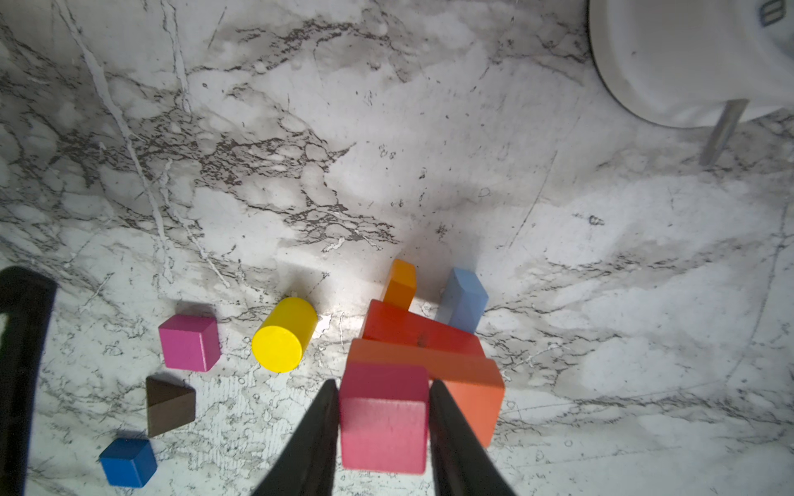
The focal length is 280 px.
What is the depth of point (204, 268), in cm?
18.1
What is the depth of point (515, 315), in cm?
17.5
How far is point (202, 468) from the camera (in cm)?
23.4
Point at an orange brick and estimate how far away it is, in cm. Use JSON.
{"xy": [401, 283], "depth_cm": 14.3}
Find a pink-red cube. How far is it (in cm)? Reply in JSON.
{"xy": [188, 335], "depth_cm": 17.8}
